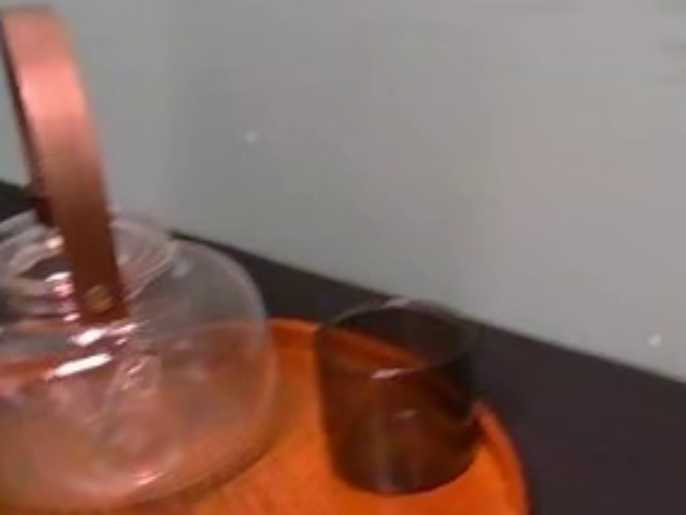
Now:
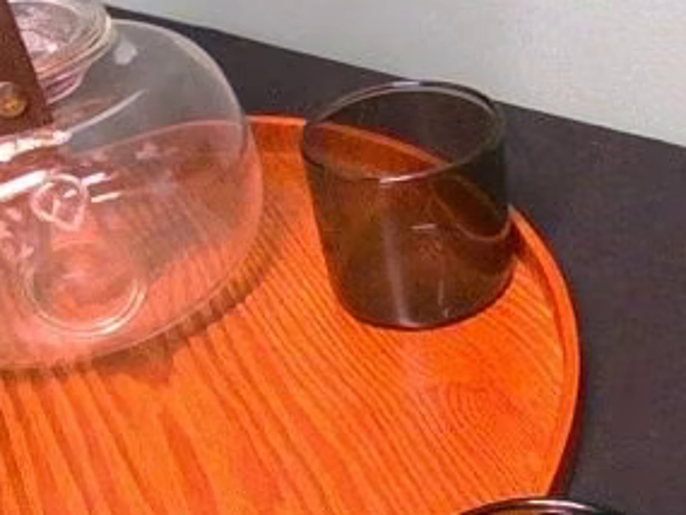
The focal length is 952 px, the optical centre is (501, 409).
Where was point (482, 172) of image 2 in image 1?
[455, 372]
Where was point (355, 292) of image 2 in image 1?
[347, 463]
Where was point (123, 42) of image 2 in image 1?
[182, 259]
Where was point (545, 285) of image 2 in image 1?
[501, 464]
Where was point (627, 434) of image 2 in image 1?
out of view
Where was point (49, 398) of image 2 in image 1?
out of view
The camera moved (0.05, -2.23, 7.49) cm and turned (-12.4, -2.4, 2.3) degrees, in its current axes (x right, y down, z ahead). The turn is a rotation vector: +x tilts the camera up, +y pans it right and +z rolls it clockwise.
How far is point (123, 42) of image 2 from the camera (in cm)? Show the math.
In image 1: (182, 259)
Lens distortion: small
Corrected for the turn = (182, 259) rotated by (12.4, 2.4, -2.3) degrees = (198, 54)
Parallax in x = 198 - 123 = 75 px
Pixels from centre = 198 - 501 = -303 px
Depth = (focal length · move right - pixels from centre · move ahead) / parallax = (952 · 0.05 - (-303) · 7.49) / 75 = (47.6 - (-2269.47)) / 75 = 2317.07 / 75 = 30.9 cm
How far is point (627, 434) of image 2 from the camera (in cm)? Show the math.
In image 1: out of view, so can't triangulate
Depth by eye ≈ 28.5 cm
